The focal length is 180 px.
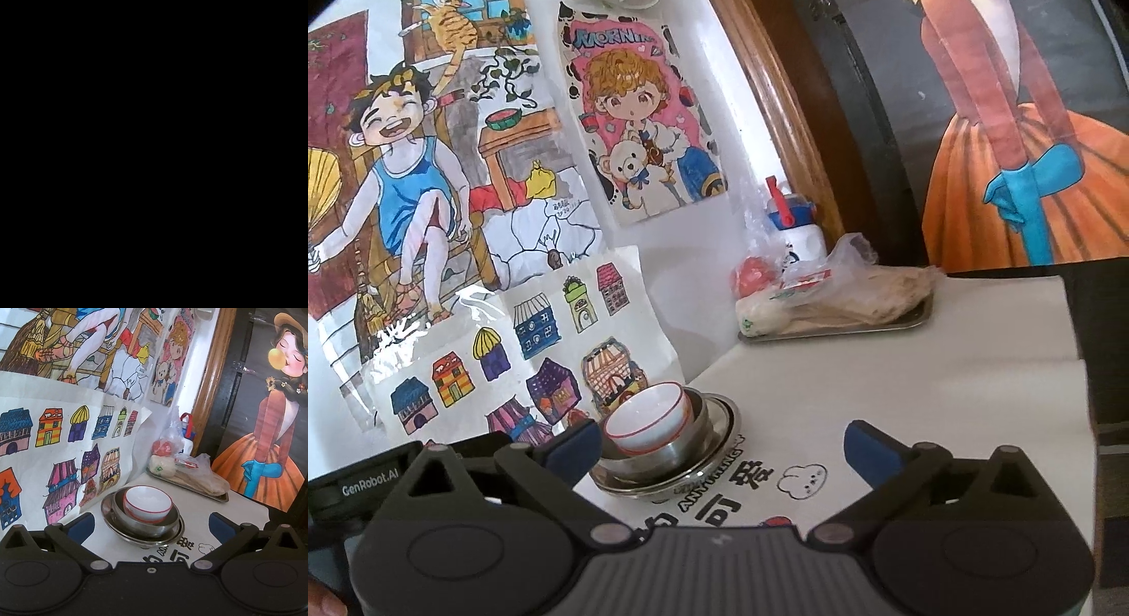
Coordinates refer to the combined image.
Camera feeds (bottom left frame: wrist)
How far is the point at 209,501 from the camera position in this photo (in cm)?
54.7

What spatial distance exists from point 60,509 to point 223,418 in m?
0.884

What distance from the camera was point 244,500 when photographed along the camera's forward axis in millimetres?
643

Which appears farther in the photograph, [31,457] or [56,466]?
[56,466]

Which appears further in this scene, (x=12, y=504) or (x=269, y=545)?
(x=12, y=504)

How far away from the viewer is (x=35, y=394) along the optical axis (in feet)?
0.493

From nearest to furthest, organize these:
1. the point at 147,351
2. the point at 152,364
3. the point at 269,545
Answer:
the point at 269,545
the point at 147,351
the point at 152,364

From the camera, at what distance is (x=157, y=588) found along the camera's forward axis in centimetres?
4.6

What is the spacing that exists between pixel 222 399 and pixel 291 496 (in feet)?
2.380

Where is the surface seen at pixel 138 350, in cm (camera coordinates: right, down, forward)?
(-2.9, -22.5, 30.4)

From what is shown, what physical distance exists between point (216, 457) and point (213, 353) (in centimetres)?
56.0

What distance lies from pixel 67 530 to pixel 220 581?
88 millimetres

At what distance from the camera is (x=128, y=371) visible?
310 mm

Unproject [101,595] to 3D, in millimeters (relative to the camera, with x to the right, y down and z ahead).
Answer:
(-16, 41, 41)

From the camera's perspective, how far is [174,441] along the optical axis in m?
0.624

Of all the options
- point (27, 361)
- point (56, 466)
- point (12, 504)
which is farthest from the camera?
point (56, 466)

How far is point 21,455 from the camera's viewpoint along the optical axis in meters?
0.161

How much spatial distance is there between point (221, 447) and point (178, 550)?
0.747 meters

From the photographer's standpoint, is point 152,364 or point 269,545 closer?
point 269,545

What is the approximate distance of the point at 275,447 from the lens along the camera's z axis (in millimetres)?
826

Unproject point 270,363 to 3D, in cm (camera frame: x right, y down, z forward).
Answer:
(65.6, -56.6, 72.2)

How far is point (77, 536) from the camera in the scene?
0.336 feet

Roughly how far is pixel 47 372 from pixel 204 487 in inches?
21.15
